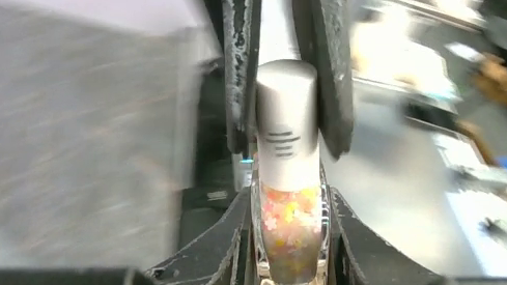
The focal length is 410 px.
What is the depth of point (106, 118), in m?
0.548
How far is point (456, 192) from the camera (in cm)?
73.2
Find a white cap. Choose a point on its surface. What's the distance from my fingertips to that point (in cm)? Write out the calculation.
Where the fingertips would meet: at (293, 195), depth ≈ 14.9 cm
White cap: at (286, 91), depth ≈ 9.5 cm
Ahead = object depth - fingertip depth = 9.5 - 14.9 = -5.4 cm
Right of the fingertips ≈ -0.1 cm
Down from the fingertips ≈ -3.1 cm
Distance = sqrt(ahead^2 + right^2 + down^2) = sqrt((-5.4)^2 + (-0.1)^2 + (-3.1)^2) = 6.2 cm
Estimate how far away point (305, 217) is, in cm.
10.5
